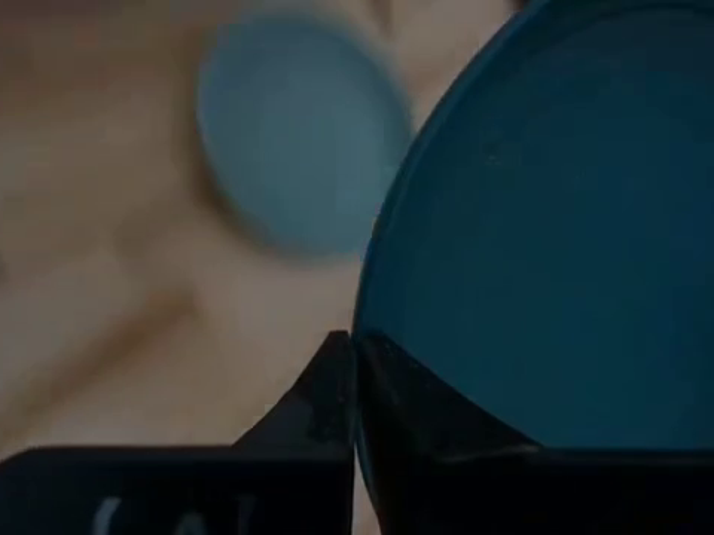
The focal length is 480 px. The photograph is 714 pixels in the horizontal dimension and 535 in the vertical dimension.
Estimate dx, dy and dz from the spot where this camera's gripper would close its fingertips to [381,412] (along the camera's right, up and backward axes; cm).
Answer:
(0.3, -0.3, 3.2)

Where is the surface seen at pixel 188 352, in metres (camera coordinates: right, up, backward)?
(-0.099, -0.050, -0.274)

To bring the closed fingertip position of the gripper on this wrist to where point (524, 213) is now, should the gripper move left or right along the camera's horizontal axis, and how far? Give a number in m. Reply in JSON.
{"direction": "right", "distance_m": 0.041}

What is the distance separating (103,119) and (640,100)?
0.255 metres

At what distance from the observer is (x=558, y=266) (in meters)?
0.130

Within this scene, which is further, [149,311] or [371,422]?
[149,311]

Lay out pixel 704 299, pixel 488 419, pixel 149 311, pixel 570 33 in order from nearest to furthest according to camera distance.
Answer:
pixel 488 419 < pixel 570 33 < pixel 704 299 < pixel 149 311

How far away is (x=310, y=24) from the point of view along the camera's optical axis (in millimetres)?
360

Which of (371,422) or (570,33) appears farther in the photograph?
(570,33)

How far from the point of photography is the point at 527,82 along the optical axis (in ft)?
0.376

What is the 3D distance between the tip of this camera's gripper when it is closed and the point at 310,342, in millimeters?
222

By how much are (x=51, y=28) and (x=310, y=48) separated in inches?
6.85

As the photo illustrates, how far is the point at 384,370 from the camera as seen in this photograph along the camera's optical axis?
8.3cm

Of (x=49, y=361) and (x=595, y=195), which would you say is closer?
(x=595, y=195)

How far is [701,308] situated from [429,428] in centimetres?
11.9

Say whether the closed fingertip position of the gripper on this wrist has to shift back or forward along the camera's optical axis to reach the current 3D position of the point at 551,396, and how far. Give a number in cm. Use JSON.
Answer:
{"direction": "forward", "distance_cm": 2.9}

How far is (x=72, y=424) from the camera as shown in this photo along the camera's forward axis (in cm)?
23.1

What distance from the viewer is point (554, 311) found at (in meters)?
0.132

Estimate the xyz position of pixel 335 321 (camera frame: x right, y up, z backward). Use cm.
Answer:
(-1.6, -3.9, -34.3)

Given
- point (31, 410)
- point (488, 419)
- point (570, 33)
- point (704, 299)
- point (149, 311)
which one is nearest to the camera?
point (488, 419)

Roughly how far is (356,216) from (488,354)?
245 millimetres

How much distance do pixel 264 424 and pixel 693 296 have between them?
0.438 ft

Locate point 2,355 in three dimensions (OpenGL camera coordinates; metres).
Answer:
(-0.171, -0.043, -0.216)

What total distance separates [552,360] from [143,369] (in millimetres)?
212

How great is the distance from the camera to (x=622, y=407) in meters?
0.145

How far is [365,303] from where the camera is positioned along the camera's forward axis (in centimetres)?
11.3

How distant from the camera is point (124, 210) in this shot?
0.261 meters
